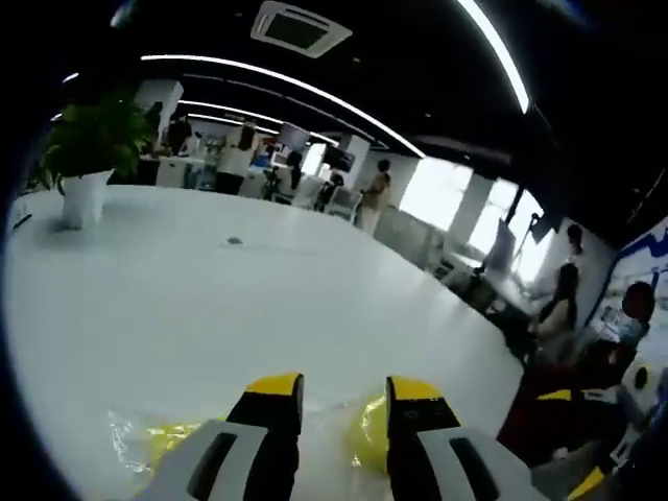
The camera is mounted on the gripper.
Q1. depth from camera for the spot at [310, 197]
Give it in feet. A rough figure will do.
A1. 10

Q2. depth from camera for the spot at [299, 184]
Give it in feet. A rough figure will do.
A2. 9

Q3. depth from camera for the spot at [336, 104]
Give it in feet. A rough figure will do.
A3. 13

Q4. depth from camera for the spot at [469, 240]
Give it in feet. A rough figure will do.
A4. 14

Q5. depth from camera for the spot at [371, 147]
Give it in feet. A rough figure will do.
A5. 21

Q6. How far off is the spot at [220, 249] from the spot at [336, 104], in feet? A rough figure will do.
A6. 17

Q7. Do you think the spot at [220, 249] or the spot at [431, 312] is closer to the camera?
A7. spot at [220, 249]

